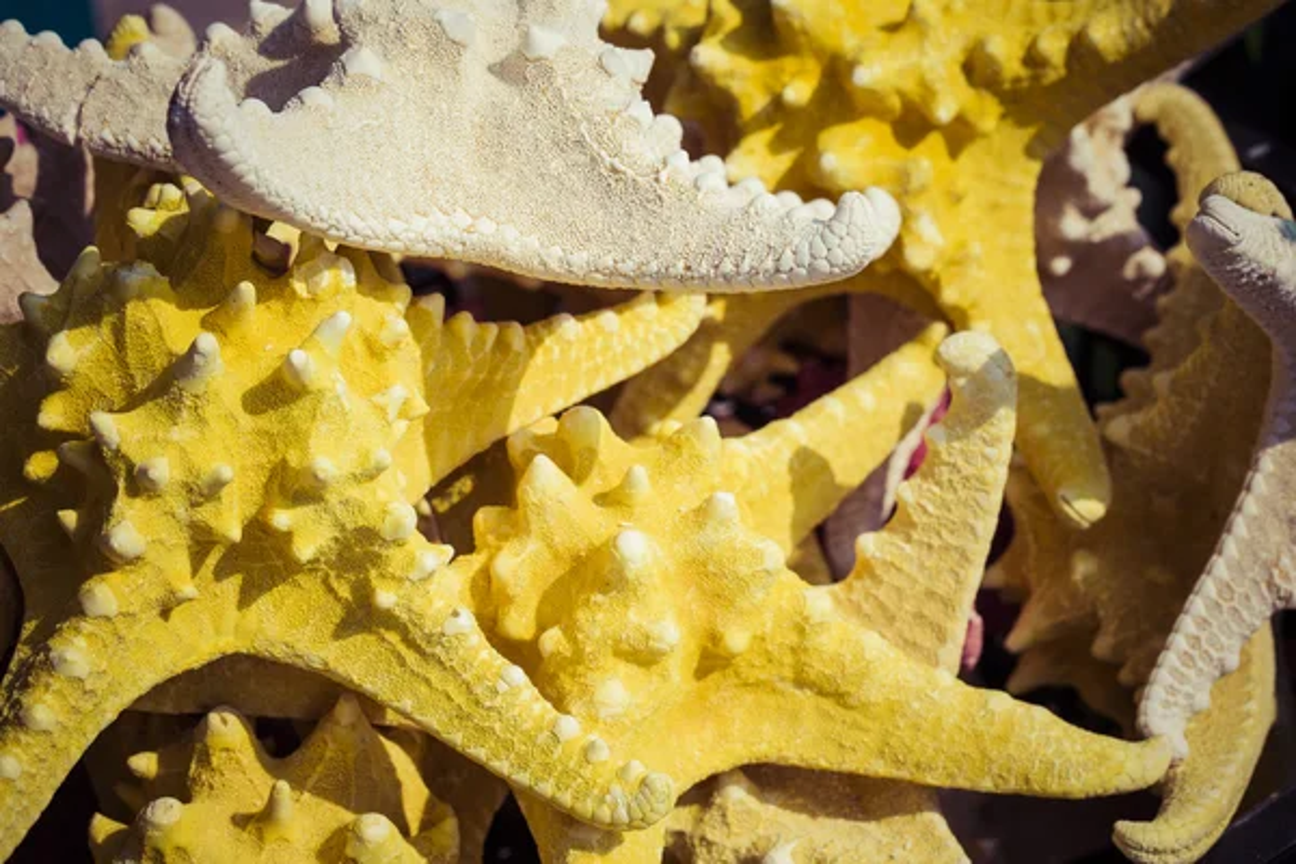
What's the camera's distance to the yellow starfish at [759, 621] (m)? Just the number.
0.293
